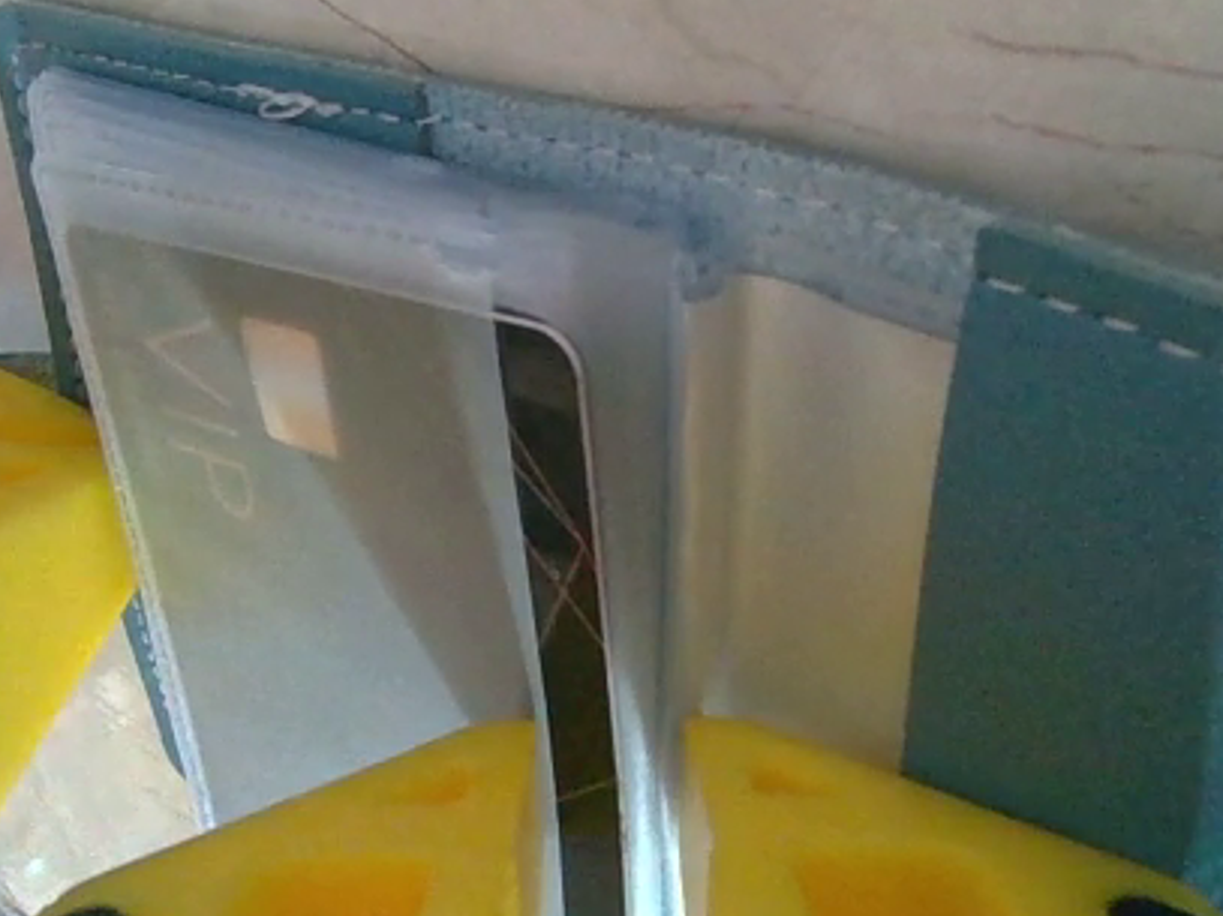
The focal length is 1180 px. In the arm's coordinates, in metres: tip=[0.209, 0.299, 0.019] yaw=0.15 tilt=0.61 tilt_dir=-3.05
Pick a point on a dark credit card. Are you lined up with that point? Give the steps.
Dark credit card: pixel (563, 515)
Going straight down, the gripper lands at: (611, 779)
Offset right in the picture ≈ -0.002 m
Offset up in the picture ≈ 0.026 m
Picture right, in the arm's axes = (cos(yaw), sin(yaw)) = (cos(0.15), sin(0.15)) = (0.989, 0.149)
Picture up, in the arm's axes = (-sin(yaw), cos(yaw)) = (-0.149, 0.989)
Move = offset right × picture right + offset up × picture up = -0.002 × (0.989, 0.149) + 0.026 × (-0.149, 0.989) = (-0.006, 0.025) m
New position = tip + move = (0.209, 0.299) + (-0.006, 0.025) = (0.203, 0.324) m
Distance to move = √((-0.006)² + 0.025²) = 0.026 m
Lined up (within 0.02 m)? 0.026 ≥ 0.02, so no
